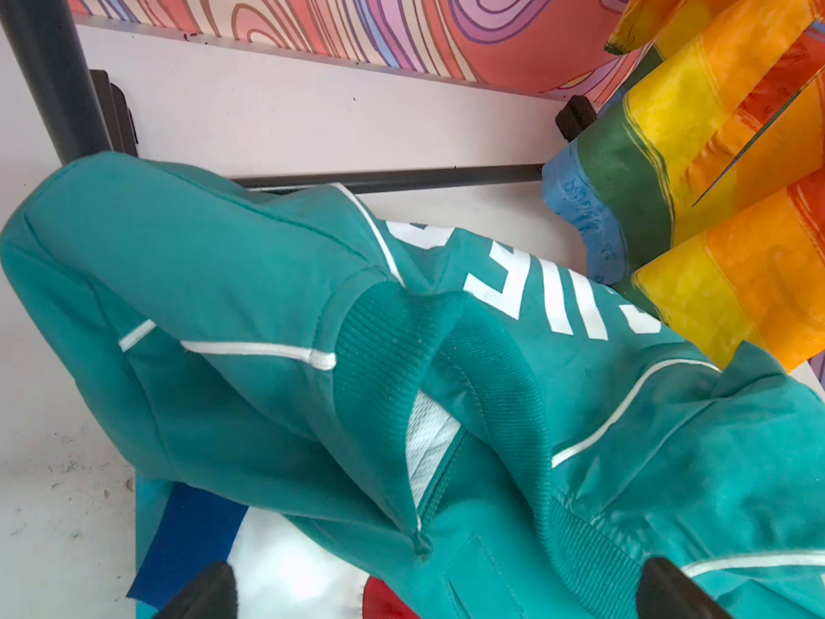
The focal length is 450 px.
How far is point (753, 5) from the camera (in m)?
0.287
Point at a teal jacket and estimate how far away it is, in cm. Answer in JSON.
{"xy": [396, 383], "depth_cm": 12.5}
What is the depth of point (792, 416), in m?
0.178
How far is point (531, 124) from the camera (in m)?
0.635
